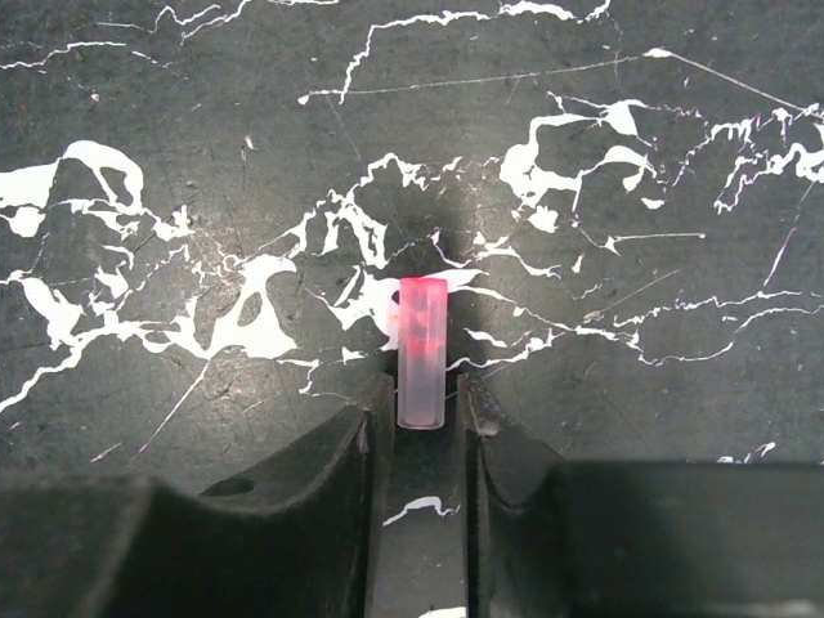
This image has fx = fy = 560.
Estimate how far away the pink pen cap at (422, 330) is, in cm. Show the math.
Actual size ≈ 4.1 cm
Endpoints: (420, 429), (424, 277)
Size in pixels = √((424 - 420)² + (429 - 277)²) = 152 px
Depth = focal length × actual size / size in pixels = 560 × 4.1 / 152 = 15.1 cm
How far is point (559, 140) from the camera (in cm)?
14.9
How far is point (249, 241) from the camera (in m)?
0.14
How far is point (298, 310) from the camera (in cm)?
14.8
